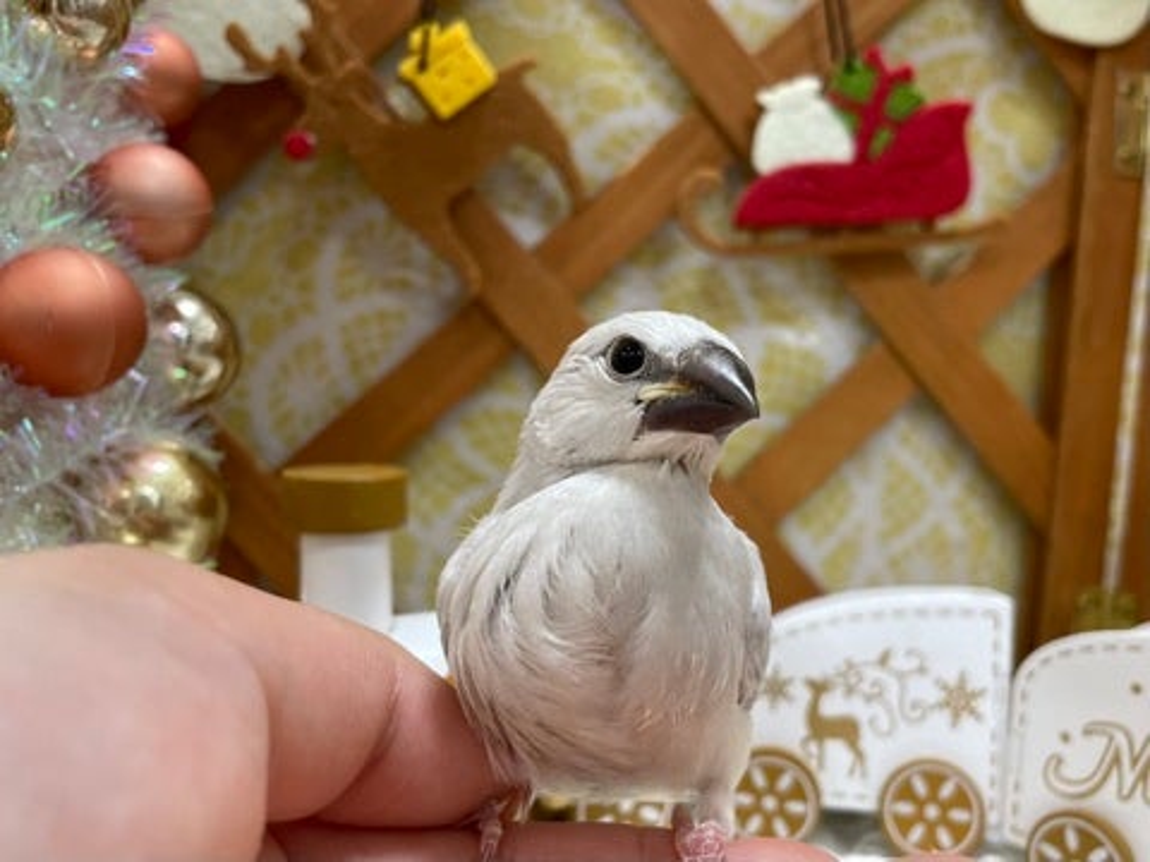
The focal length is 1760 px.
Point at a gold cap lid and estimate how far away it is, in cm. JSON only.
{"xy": [346, 496], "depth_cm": 41.8}
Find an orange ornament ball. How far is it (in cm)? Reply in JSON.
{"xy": [154, 199], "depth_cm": 40.2}
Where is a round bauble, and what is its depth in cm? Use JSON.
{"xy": [164, 504], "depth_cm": 40.7}
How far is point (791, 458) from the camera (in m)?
0.498
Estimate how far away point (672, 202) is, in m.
0.480
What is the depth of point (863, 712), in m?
0.428
